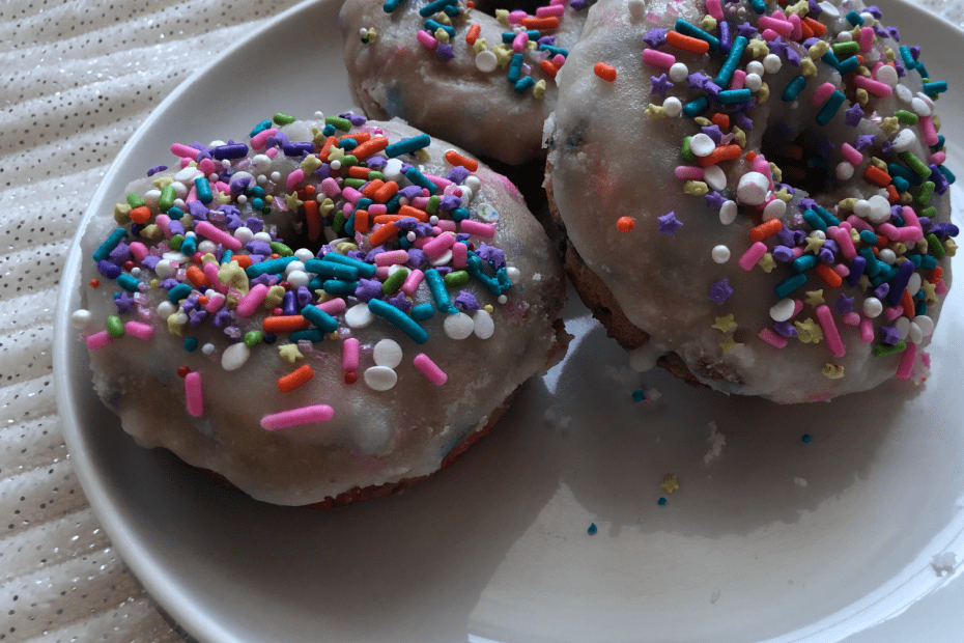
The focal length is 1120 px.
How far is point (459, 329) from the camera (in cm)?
17.3
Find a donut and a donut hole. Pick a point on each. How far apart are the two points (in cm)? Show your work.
Donut: at (317, 305), depth ≈ 17.2 cm
Donut hole: at (801, 158), depth ≈ 19.2 cm
Difference across the image ≈ 8.4 cm
Depth difference = 19.2 − 17.2 = 2.0 cm
Total distance = √(difference across the image² + depth difference²) = √(8.4² + 2.0²) = 8.6 cm
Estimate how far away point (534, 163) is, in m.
0.209
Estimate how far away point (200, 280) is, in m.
0.174
